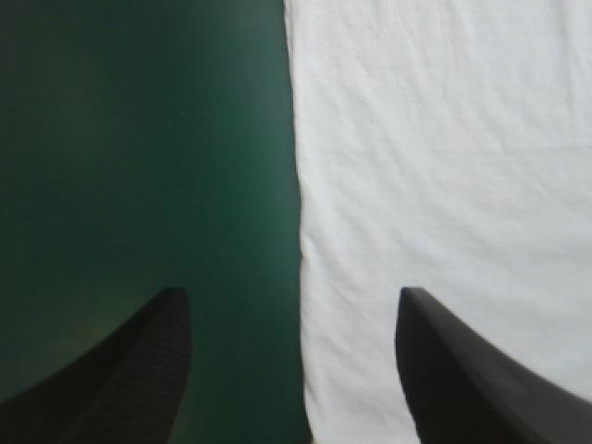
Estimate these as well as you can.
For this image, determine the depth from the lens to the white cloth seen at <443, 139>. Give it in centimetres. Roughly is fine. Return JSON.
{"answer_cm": 31}

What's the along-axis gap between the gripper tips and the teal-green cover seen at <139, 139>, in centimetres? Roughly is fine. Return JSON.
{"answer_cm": 22}

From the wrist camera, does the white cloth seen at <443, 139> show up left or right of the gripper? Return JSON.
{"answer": "right"}

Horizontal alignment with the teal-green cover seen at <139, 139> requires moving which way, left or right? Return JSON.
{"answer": "left"}

